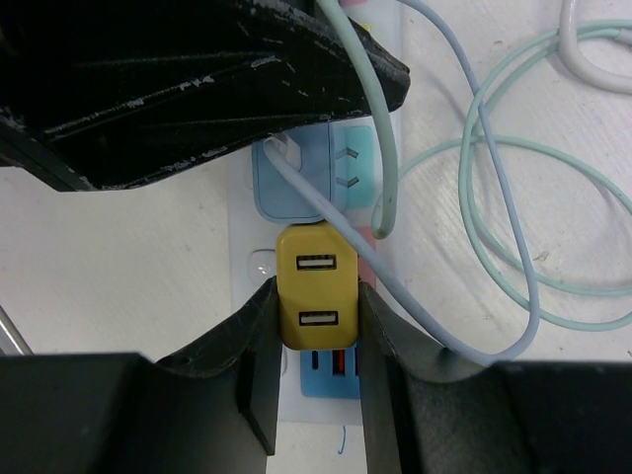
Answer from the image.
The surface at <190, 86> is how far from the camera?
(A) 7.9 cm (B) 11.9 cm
(A)

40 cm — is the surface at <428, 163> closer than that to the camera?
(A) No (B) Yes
(B)

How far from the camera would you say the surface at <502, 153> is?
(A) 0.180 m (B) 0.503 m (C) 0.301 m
(A)

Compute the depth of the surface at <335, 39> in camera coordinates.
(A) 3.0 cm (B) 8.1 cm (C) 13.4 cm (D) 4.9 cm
(B)

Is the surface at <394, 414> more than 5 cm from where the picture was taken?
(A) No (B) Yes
(B)

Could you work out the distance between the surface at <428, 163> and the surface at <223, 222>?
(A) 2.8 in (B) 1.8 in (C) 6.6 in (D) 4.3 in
(D)

